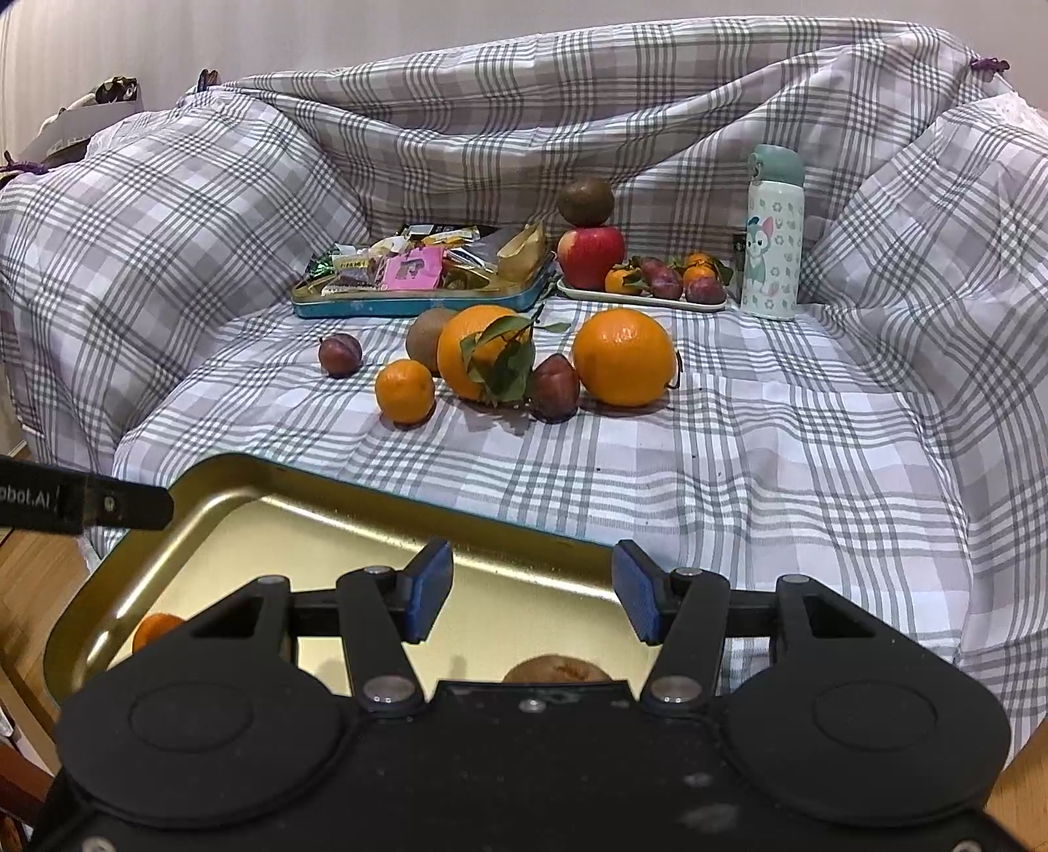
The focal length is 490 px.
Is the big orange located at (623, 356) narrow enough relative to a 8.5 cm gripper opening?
yes
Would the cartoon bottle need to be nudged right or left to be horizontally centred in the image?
left
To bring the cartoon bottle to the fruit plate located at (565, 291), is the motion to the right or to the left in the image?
left
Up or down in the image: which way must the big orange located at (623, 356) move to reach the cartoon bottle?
up
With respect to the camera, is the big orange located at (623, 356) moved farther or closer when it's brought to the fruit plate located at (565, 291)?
farther
